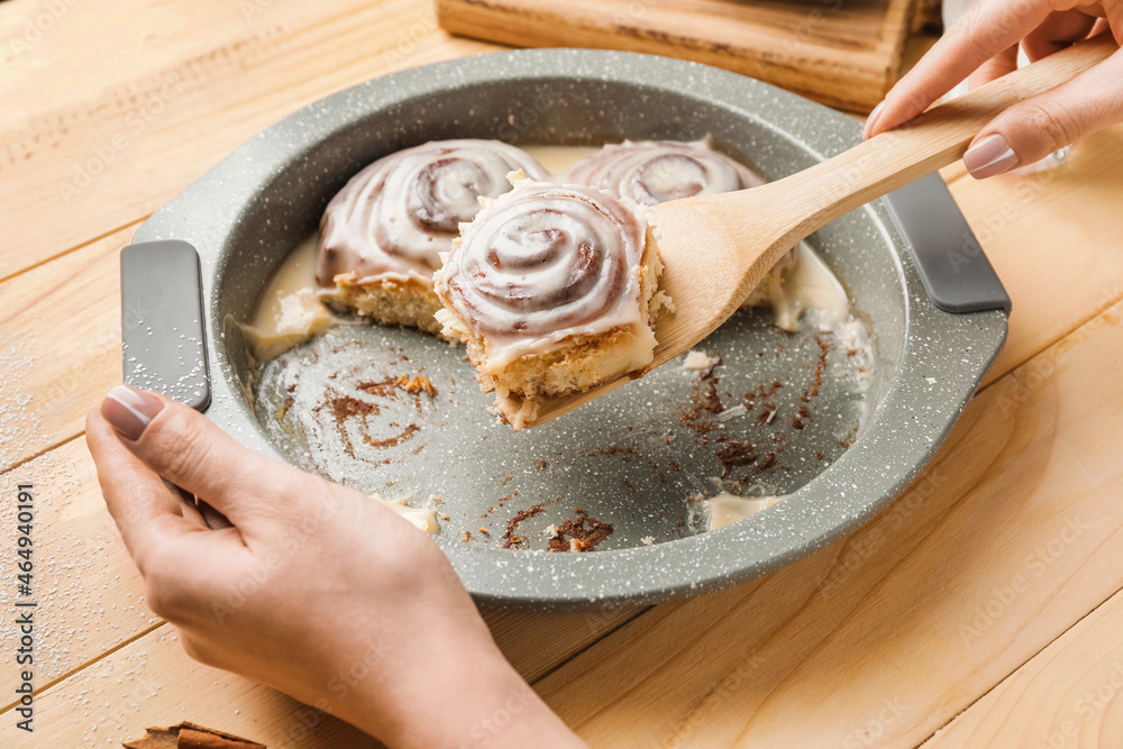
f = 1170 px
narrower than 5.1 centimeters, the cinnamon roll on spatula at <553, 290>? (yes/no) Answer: no
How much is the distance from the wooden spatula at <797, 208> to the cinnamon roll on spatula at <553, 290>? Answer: ~8.6 centimeters
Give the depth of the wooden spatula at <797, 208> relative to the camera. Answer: ~37.3 centimeters
